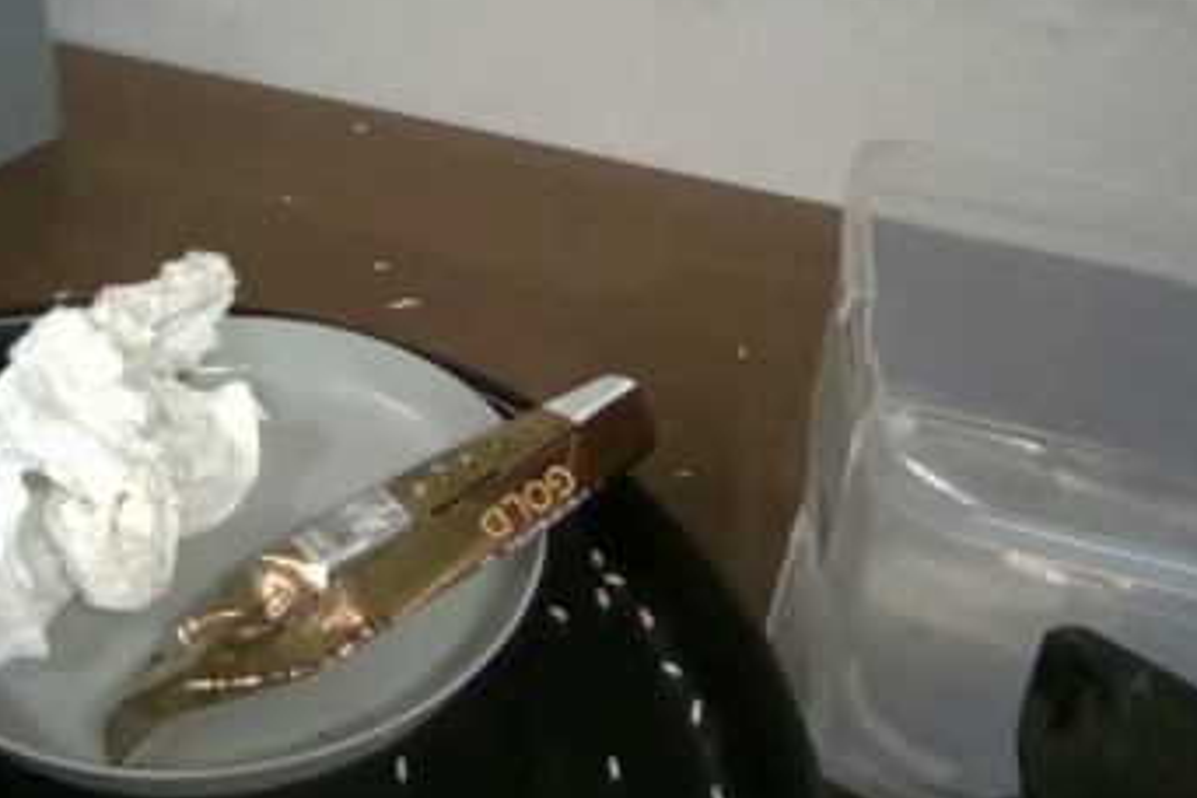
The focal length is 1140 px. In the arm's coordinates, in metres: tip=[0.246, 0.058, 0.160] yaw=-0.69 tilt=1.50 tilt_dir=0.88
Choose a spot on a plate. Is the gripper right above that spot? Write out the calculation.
Plate: at (365, 407)
Spot straight below the gripper: below the picture
Offset right in the picture ≈ -0.026 m
Offset up in the picture ≈ 0.255 m
Picture right, in the arm's axes = (cos(yaw), sin(yaw)) = (cos(-0.69), sin(-0.69)) = (0.771, -0.637)
Picture up, in the arm's axes = (-sin(yaw), cos(yaw)) = (0.637, 0.771)
Move = offset right × picture right + offset up × picture up = -0.026 × (0.771, -0.637) + 0.255 × (0.637, 0.771) = (0.142, 0.213) m
Goal = tip + move = (0.246, 0.058) + (0.142, 0.213) = (0.388, 0.271) m
Distance to move = √(0.142² + 0.213²) = 0.256 m
Lined up (within 0.02 m)? 0.256 ≥ 0.02, so no
